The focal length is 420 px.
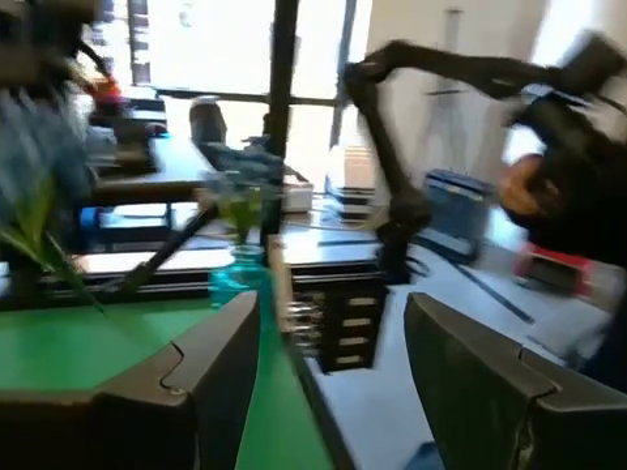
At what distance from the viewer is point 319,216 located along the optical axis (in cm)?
356.2

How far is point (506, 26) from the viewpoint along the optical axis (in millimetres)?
3343

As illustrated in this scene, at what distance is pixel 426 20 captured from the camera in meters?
3.270

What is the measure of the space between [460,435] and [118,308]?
642mm

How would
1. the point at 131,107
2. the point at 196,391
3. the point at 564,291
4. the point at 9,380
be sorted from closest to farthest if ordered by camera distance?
the point at 196,391
the point at 9,380
the point at 131,107
the point at 564,291

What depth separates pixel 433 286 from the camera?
8.548 feet

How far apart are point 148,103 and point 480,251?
2403mm

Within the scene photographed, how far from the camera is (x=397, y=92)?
11.307 feet

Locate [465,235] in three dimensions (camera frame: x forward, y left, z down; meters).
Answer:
(2.970, -1.048, 0.005)

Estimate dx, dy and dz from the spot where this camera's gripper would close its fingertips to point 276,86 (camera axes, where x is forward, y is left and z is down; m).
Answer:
(0.464, 0.057, -0.222)

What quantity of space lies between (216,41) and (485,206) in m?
2.297

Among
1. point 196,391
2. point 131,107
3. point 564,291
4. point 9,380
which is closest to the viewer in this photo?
point 196,391

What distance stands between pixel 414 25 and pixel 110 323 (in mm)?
3362

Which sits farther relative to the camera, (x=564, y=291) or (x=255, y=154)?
(x=564, y=291)

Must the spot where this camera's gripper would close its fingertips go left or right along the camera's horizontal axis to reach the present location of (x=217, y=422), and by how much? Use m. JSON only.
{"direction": "left", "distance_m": 0.021}

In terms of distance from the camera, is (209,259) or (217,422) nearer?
(217,422)

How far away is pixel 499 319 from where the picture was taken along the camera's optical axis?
2.354 metres

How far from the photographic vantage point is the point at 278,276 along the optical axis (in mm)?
627

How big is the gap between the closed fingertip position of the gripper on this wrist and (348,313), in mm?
675

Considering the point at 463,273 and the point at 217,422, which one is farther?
the point at 463,273

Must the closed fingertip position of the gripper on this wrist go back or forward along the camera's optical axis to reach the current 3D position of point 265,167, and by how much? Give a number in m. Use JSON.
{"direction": "forward", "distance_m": 0.369}

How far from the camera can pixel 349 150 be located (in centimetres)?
328.3

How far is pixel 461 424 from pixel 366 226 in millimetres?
3401

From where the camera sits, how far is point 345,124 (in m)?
3.661

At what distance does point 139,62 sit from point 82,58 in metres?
3.107

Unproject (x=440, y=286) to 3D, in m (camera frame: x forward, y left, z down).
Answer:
(2.618, -0.775, 0.316)

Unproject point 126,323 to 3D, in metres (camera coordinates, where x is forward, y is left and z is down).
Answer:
(0.597, 0.271, 0.127)
